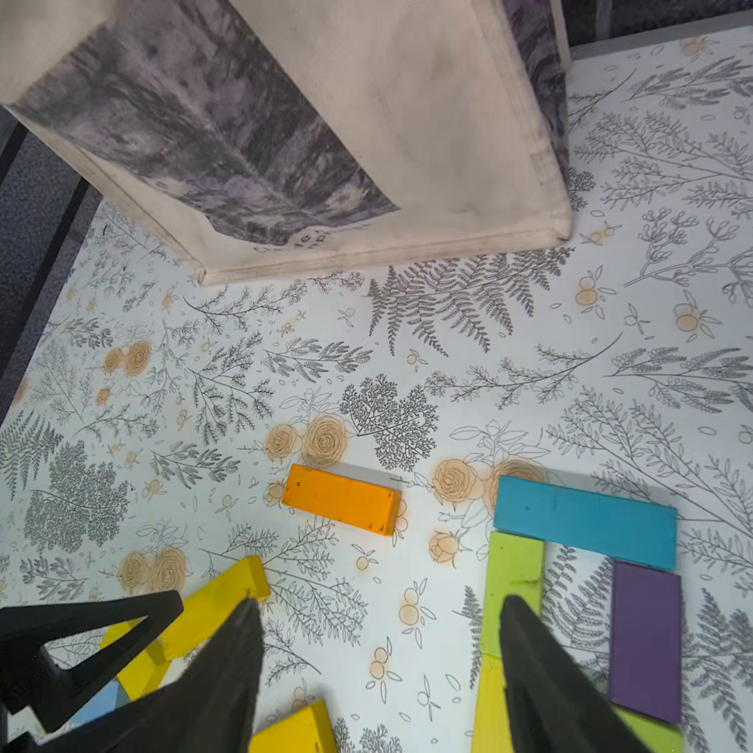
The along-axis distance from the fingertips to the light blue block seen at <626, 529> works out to 0.10 m.
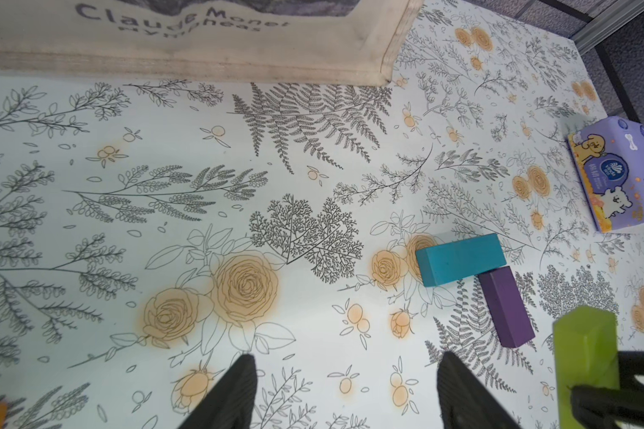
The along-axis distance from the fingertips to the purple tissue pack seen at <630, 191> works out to 0.25 m.
